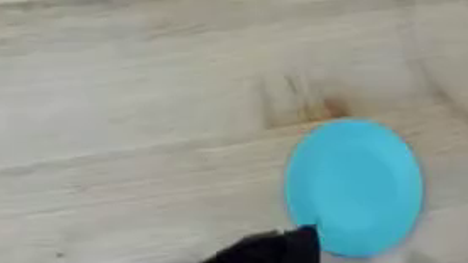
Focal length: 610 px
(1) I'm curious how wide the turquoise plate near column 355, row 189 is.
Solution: 11.6 cm.
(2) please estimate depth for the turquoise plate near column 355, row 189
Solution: 51.2 cm.
